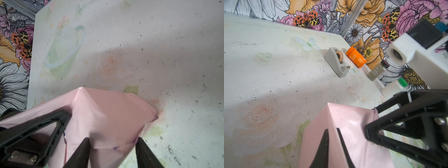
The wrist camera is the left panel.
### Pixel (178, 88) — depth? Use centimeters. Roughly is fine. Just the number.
17

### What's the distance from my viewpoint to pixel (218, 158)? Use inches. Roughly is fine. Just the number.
5

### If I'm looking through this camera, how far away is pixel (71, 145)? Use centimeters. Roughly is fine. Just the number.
11

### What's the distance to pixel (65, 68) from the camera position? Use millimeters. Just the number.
360

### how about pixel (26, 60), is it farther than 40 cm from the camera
Yes

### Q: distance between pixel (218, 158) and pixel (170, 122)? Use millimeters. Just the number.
73

